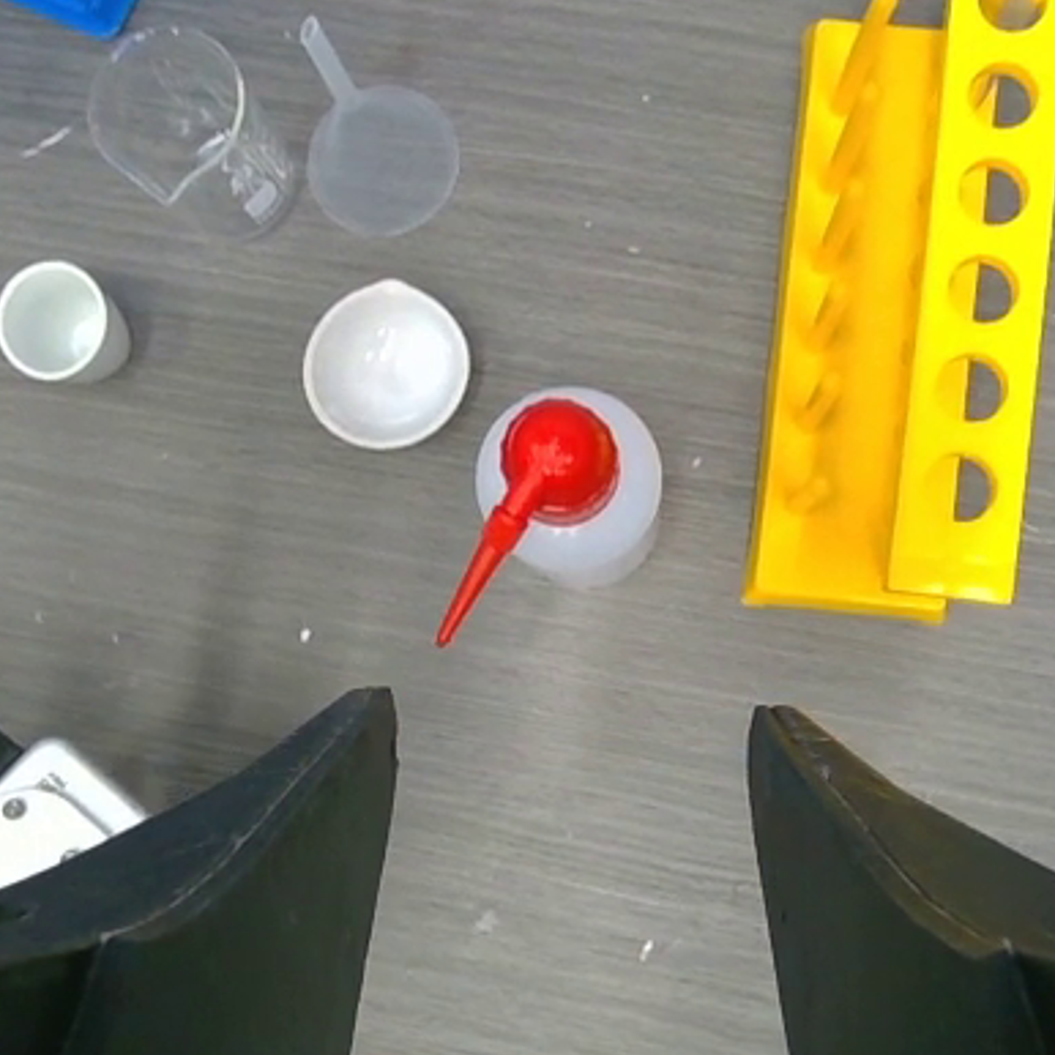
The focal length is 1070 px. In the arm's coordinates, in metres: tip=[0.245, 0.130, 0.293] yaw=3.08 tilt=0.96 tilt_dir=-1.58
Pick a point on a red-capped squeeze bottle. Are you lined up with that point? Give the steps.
Red-capped squeeze bottle: pixel (567, 476)
Going straight down, the gripper lands at: (635, 703)
Error right in the picture ≈ -0.014 m
Error up in the picture ≈ 0.061 m
Picture right, in the arm's axes = (cos(yaw), sin(yaw)) = (cos(3.08), sin(3.08)) = (-0.998, 0.062)
Picture up, in the arm's axes = (-sin(yaw), cos(yaw)) = (-0.062, -0.998)
Move = error right × picture right + error up × picture up = -0.014 × (-0.998, 0.062) + 0.061 × (-0.062, -0.998) = (0.010, -0.062) m
Target = tip + move = (0.245, 0.130) + (0.010, -0.062) = (0.255, 0.068) m
Length of the move = √(0.010² + (-0.062)²) = 0.063 m
Lined up (within 0.02 m)? 0.063 ≥ 0.02, so no
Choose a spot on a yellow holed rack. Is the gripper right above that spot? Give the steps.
Yellow holed rack: pixel (938, 140)
Going straight down, the gripper lands at: (635, 703)
Error right in the picture ≈ 0.100 m
Error up in the picture ≈ 0.181 m
Picture right, in the arm's axes = (cos(yaw), sin(yaw)) = (cos(3.08), sin(3.08)) = (-0.998, 0.062)
Picture up, in the arm's axes = (-sin(yaw), cos(yaw)) = (-0.062, -0.998)
Move = error right × picture right + error up × picture up = 0.100 × (-0.998, 0.062) + 0.181 × (-0.062, -0.998) = (-0.111, -0.174) m
Target = tip + move = (0.245, 0.130) + (-0.111, -0.174) = (0.134, -0.044) m
Length of the move = √((-0.111)² + (-0.174)²) = 0.206 m
Lined up (within 0.02 m)? 0.206 ≥ 0.02, so no
